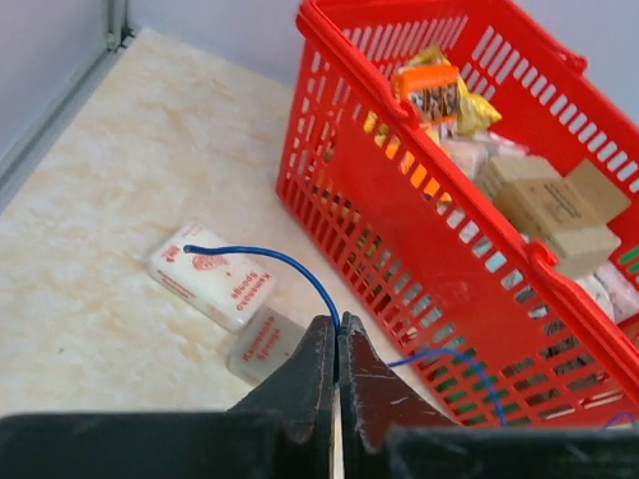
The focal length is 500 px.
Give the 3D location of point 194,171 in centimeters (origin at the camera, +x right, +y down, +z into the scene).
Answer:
(-14.8, -8.0, 59.8)

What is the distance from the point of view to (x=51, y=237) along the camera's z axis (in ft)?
1.60

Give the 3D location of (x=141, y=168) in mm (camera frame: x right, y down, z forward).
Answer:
(-201, -80, 574)

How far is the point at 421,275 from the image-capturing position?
1.480 ft

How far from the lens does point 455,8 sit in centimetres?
58.2

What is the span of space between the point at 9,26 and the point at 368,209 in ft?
1.33

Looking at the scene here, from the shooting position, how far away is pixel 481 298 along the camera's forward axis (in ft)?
1.32

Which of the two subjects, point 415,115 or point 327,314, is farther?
point 327,314

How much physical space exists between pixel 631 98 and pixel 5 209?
0.80m

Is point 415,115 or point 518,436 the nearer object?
point 518,436

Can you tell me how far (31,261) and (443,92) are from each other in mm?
498

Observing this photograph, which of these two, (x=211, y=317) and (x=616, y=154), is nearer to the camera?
(x=211, y=317)

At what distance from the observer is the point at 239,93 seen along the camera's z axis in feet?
2.33

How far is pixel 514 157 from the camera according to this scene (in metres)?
0.58

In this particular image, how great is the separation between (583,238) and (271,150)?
389mm

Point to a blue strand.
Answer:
(288, 260)

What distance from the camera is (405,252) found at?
457mm

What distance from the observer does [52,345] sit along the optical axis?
428 mm
